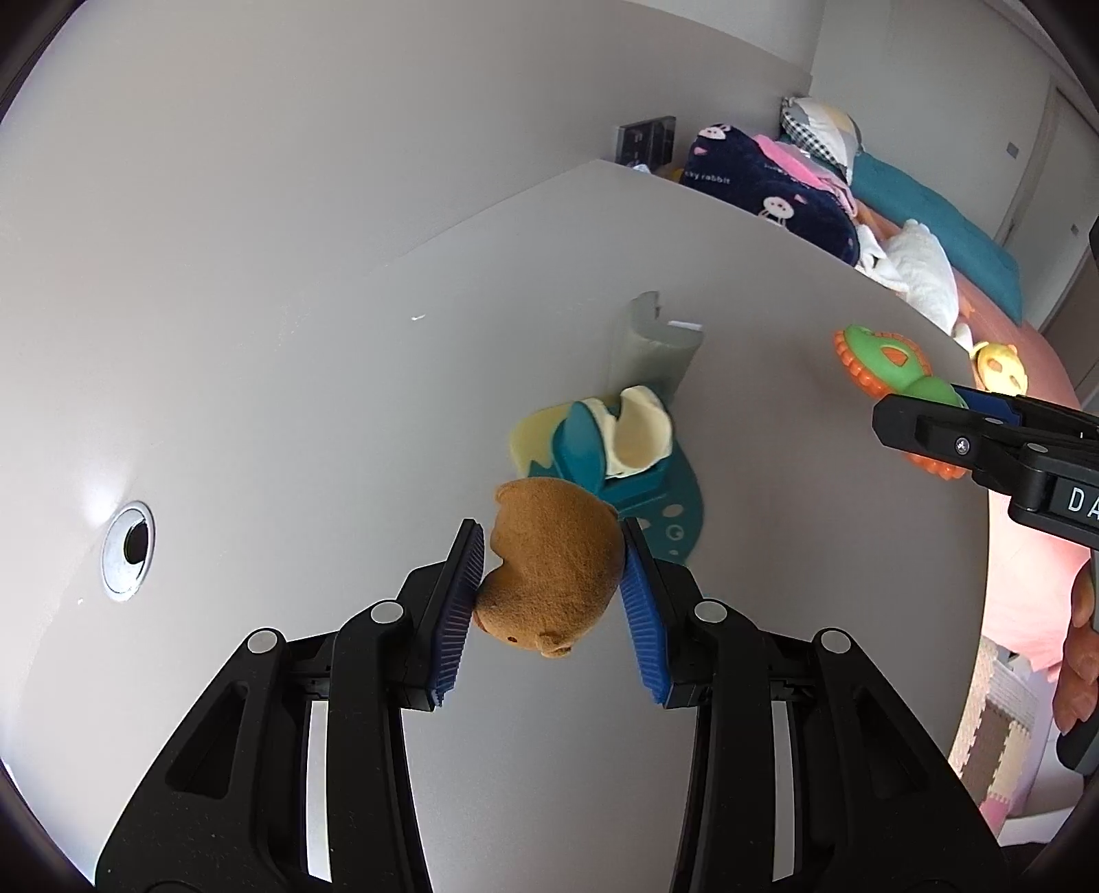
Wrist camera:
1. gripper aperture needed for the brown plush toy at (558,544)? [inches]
1.1
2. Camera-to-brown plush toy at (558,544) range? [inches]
3.8
